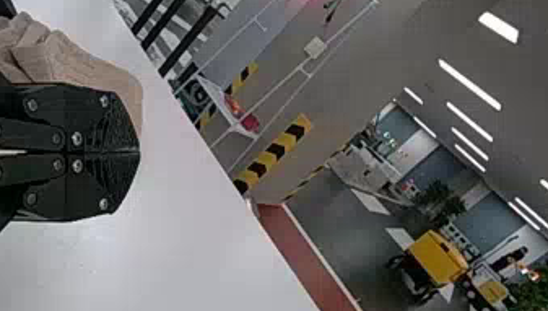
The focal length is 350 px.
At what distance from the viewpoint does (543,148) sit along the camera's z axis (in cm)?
566.6

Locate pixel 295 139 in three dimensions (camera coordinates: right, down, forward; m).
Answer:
(0.139, -0.111, 2.409)

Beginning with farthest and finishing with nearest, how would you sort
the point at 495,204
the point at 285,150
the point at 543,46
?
1. the point at 495,204
2. the point at 543,46
3. the point at 285,150

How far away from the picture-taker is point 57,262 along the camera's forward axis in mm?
276

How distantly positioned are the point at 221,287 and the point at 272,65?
2.307 meters

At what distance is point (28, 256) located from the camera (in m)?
0.262

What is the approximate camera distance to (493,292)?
287.72 inches

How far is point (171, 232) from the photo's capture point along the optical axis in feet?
1.349

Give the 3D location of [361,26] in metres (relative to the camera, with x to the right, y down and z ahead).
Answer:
(0.560, -0.825, 2.276)

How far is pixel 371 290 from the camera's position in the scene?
137.57 inches

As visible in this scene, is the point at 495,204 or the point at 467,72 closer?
the point at 467,72

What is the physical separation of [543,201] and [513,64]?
5970 mm

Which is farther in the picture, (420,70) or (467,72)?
(467,72)

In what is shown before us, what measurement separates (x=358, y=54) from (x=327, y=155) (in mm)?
948

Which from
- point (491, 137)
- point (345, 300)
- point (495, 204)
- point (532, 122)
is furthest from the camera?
point (495, 204)

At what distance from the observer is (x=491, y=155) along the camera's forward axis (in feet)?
28.231

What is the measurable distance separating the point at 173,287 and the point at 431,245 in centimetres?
453.7

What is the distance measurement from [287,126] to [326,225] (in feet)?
6.103

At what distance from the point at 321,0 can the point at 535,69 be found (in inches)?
112.23

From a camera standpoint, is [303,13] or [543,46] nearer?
[303,13]

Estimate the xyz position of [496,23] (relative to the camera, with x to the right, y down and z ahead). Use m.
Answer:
(2.238, -1.328, 3.614)

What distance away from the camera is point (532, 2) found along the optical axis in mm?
3011

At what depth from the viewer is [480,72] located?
513.4 cm
